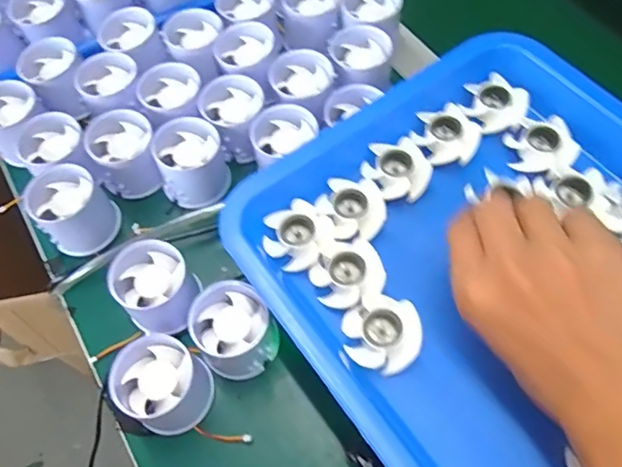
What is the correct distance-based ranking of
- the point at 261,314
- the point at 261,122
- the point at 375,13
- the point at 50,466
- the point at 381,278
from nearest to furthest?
the point at 381,278, the point at 261,314, the point at 261,122, the point at 375,13, the point at 50,466

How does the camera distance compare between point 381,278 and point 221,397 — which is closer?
point 381,278

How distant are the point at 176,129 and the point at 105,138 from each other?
0.060 m

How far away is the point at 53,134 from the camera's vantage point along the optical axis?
43.8 centimetres

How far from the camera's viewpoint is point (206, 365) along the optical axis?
377 millimetres

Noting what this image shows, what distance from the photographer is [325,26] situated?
0.483 meters

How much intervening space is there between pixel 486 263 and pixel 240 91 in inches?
11.06

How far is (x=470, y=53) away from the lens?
1.241 feet

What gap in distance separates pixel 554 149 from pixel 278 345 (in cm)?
23.1

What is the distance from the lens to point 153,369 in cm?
34.6

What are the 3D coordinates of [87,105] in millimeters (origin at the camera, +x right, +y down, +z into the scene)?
(-207, -118, 489)

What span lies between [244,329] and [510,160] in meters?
0.214

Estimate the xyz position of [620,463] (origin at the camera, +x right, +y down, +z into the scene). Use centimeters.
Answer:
(12.5, 9.3, 21.5)

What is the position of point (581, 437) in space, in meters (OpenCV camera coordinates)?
(0.114, 0.086, 0.224)

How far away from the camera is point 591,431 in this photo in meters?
0.223

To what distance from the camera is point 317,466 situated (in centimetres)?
35.1

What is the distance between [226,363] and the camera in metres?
0.378

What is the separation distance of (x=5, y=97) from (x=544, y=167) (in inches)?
17.15

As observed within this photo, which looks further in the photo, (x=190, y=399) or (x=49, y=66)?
(x=49, y=66)

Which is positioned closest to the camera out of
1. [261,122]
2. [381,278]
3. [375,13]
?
[381,278]

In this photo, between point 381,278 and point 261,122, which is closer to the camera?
point 381,278

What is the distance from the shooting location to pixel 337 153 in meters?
0.358

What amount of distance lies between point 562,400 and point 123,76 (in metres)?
0.426
